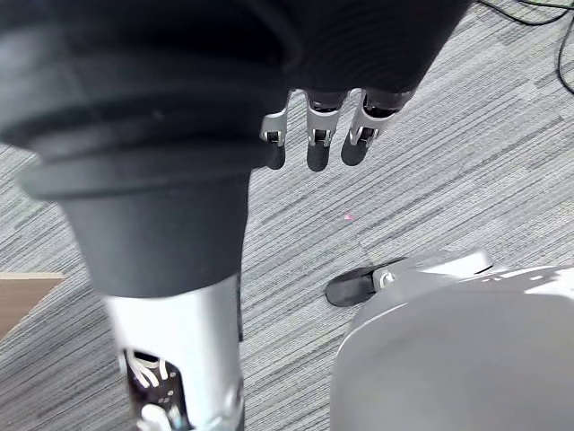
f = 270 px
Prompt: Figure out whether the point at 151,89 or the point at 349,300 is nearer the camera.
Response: the point at 151,89

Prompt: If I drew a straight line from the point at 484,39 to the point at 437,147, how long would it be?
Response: 28.2 cm

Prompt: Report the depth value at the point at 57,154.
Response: 3.6 cm

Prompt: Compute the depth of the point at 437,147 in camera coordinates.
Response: 59.2 cm

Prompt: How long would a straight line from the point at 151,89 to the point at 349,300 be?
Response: 59.5 cm

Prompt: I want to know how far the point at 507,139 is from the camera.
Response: 57.1 cm

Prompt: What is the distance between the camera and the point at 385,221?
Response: 59.6 cm

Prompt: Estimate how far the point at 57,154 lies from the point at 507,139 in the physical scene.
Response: 77.0 cm

